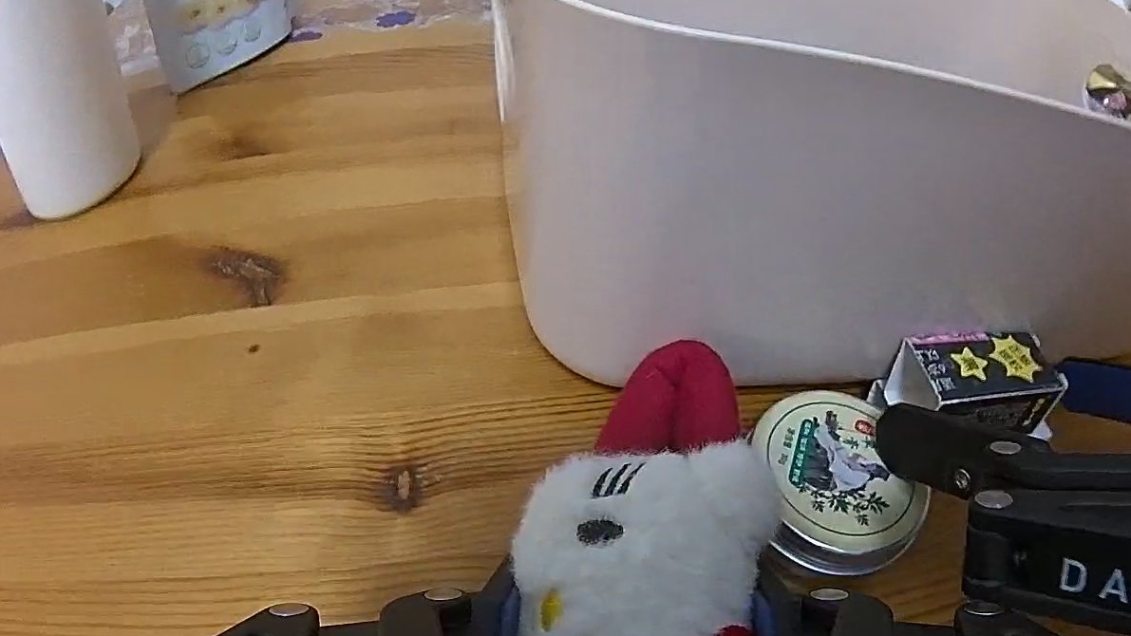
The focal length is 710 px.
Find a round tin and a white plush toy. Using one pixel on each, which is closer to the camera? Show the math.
Round tin: at (839, 489), depth: about 17.1 cm
White plush toy: at (631, 579), depth: about 11.2 cm
Depths: 11.2 < 17.1
Closer: white plush toy
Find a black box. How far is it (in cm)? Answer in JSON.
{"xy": [982, 375], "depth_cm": 18.0}
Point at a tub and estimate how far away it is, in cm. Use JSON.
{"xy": [830, 180], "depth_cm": 13.6}
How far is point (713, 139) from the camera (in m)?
0.125
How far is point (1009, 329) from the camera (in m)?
0.195
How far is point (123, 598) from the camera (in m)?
0.144
